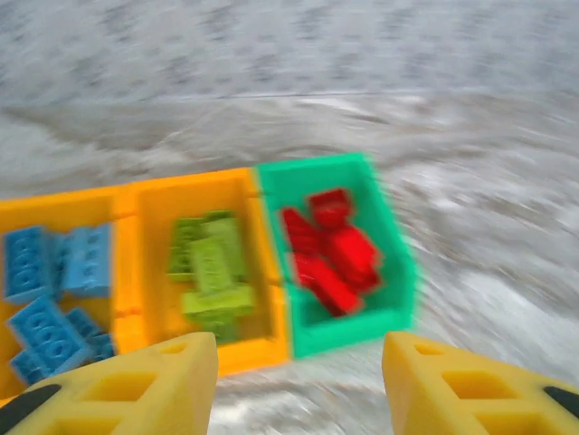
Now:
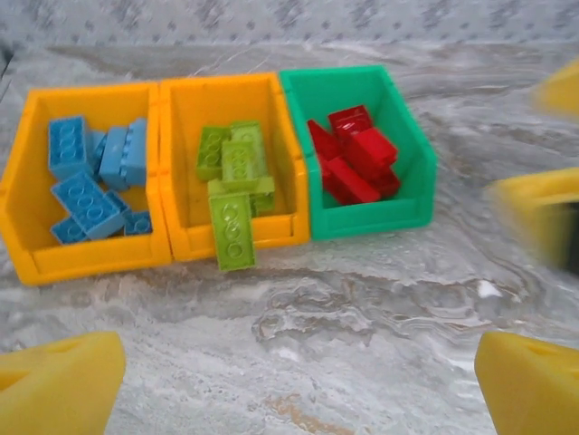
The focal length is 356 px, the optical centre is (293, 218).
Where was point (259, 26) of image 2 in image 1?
[232, 81]
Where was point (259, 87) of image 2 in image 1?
[231, 185]
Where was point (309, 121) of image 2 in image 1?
[286, 212]
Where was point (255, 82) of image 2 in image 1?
[228, 180]
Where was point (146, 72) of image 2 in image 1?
[111, 141]
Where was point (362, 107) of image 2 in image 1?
[341, 192]
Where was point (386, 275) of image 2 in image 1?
[369, 384]
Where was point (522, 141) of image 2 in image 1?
[504, 214]
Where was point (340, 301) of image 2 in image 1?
[322, 418]
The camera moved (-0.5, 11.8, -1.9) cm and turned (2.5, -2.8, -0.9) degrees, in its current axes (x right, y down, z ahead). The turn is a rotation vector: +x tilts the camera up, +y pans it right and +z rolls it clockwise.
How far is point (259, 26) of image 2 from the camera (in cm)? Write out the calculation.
Match in image 1: (232, 81)
Lens distortion: small
With the camera's turn undone = (232, 81) rotated by (-2.5, 2.8, 0.9) degrees = (253, 99)
Shift in y = 99 - 26 = 73 px
Pixels from centre = 99 - 218 = -119 px
Depth = (focal length * move down - pixels from centre * move ahead) / shift = (356 * 11.8 - (-119) * (-1.9)) / 73 = (4200.8 - 226.1) / 73 = 3974.7 / 73 = 54.4 cm
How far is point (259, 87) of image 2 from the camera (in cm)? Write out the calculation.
Match in image 1: (231, 185)
Lens distortion: small
With the camera's turn undone = (231, 185) rotated by (-2.5, 2.8, 0.9) degrees = (249, 200)
Shift in y = 200 - 87 = 113 px
Pixels from centre = 200 - 218 = -18 px
Depth = (focal length * move down - pixels from centre * move ahead) / shift = (356 * 11.8 - (-18) * (-1.9)) / 113 = (4200.8 - 34.2) / 113 = 4166.6 / 113 = 36.9 cm
